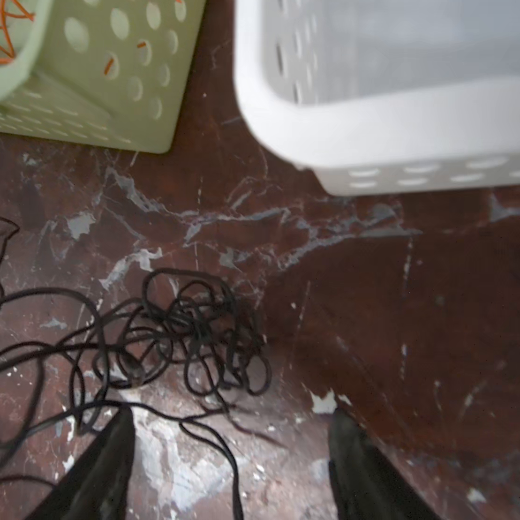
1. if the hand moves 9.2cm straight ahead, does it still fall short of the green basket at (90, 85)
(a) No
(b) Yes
(a) No
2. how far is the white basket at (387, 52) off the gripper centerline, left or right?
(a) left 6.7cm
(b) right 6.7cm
(b) right 6.7cm
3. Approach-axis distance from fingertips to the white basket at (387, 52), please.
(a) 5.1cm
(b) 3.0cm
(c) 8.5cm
(c) 8.5cm
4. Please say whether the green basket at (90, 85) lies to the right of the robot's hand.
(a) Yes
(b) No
(b) No
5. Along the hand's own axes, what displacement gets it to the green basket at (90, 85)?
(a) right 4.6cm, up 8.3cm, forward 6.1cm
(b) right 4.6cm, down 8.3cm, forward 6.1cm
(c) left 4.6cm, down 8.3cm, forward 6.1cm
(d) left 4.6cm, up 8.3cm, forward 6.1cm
(d) left 4.6cm, up 8.3cm, forward 6.1cm
